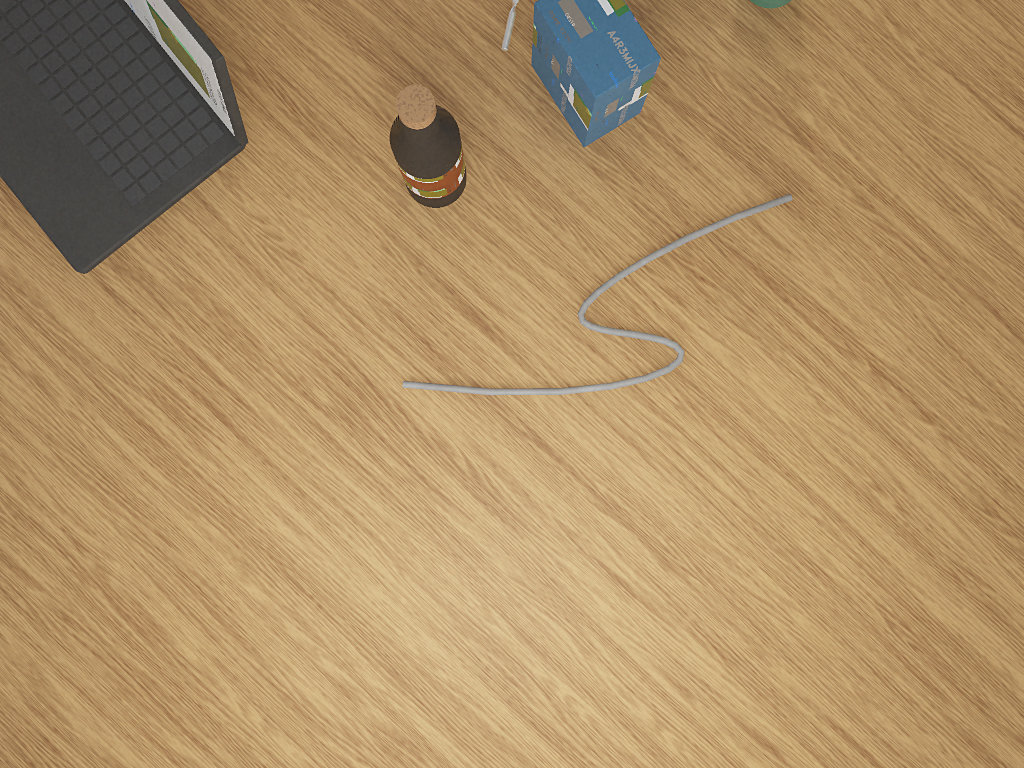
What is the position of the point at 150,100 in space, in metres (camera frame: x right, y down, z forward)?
(-0.349, -0.273, 1.078)

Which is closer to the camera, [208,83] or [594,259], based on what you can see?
[208,83]

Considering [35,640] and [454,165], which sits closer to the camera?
[454,165]

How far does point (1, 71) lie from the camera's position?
1.08 metres

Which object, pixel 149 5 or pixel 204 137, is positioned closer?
pixel 149 5

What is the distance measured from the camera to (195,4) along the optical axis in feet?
3.60

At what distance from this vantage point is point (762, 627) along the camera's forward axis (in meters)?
1.06

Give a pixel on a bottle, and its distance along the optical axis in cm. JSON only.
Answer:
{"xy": [427, 148], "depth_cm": 91.6}

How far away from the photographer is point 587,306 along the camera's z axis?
1.07 meters

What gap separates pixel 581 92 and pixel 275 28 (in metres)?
0.33

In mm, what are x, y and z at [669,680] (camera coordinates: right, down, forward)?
(149, 280, 1058)

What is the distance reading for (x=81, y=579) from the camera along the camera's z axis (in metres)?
1.06

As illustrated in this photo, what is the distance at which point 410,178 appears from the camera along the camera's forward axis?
985 mm

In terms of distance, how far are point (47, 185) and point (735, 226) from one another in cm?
66.4

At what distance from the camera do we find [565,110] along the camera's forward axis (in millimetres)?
1068

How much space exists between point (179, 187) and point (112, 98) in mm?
109

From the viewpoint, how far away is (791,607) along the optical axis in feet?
3.48

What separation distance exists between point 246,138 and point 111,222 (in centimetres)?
15.3
